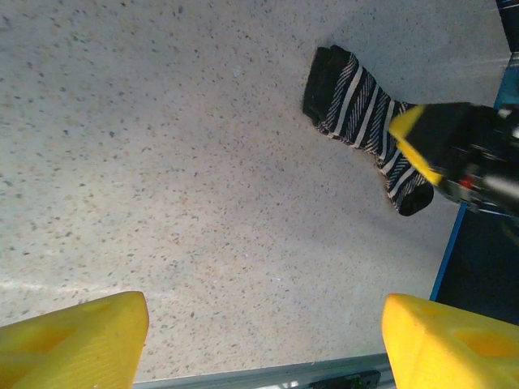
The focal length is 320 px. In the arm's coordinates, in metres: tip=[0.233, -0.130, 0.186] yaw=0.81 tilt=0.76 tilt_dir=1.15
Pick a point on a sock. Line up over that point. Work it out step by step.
Sock: pixel (349, 109)
Where the gripper would land: (100, 197)
Gap right in the picture ≈ 0.272 m
Gap up in the picture ≈ 0.064 m
Picture right, in the arm's axes = (cos(yaw), sin(yaw)) = (cos(0.81), sin(0.81)) = (0.689, 0.724)
Picture up, in the arm's axes = (-sin(yaw), cos(yaw)) = (-0.724, 0.689)
Move = gap right × picture right + gap up × picture up = 0.272 × (0.689, 0.724) + 0.064 × (-0.724, 0.689) = (0.141, 0.241) m
New position = tip + move = (0.233, -0.130) + (0.141, 0.241) = (0.374, 0.111) m
Distance to move = √(0.141² + 0.241²) = 0.279 m
Lined up to begin with (within 0.02 m)? 0.279 ≥ 0.02, so no
